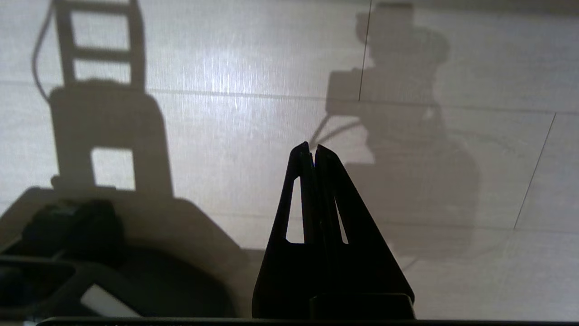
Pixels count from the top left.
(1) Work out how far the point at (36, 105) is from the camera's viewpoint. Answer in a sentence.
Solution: The distance between the lens and the point at (36, 105) is 43.4 cm.
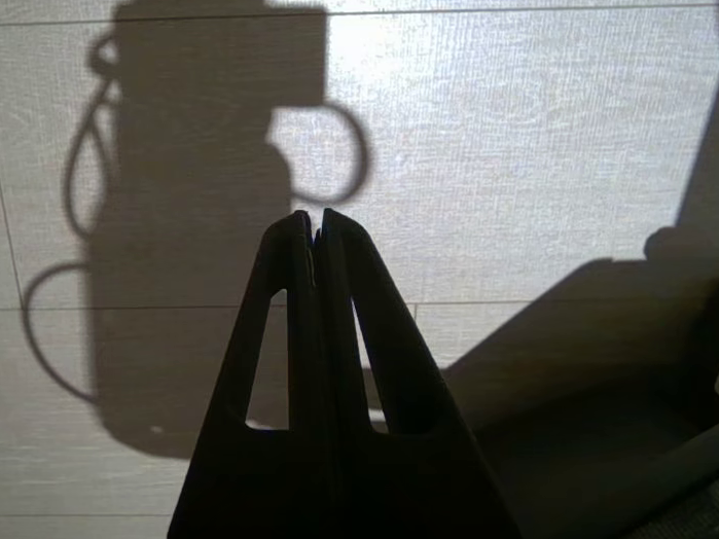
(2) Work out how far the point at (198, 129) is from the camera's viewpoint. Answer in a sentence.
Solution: The distance between the lens and the point at (198, 129) is 42.0 cm.
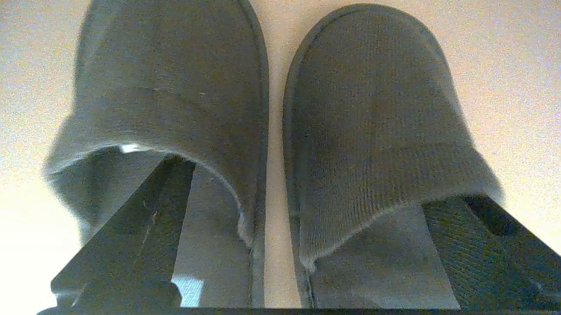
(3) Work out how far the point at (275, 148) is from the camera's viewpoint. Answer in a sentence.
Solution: The distance between the lens and the point at (275, 148) is 16.3 cm.
